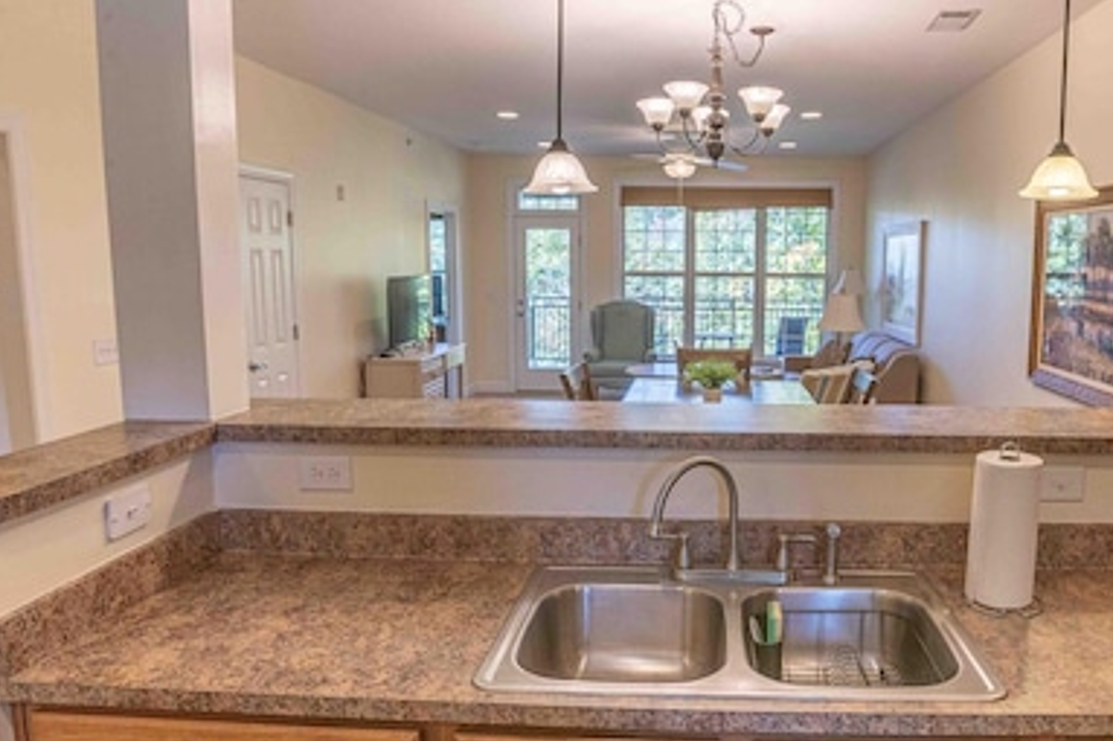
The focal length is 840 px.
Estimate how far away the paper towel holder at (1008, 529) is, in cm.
156.8
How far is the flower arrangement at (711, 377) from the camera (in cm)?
482.8
